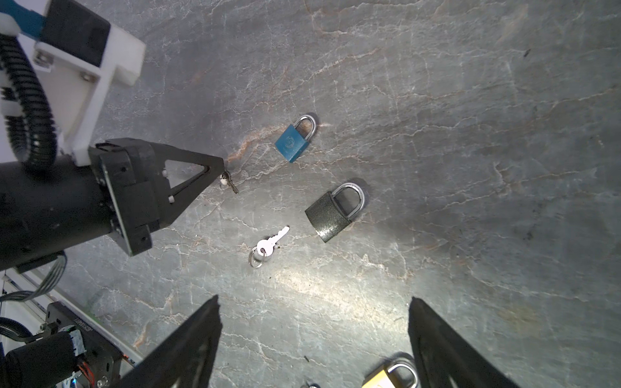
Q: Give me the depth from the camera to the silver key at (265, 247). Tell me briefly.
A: It's roughly 21.6 cm from the lens.
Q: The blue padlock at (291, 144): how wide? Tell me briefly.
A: Somewhere near 2.6 cm.
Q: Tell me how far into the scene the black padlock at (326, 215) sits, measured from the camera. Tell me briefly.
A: That's 18.3 cm.
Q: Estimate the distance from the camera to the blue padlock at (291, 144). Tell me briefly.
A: 20.1 cm.
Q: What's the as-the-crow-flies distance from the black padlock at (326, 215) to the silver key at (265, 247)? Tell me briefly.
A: They're about 7.6 cm apart.
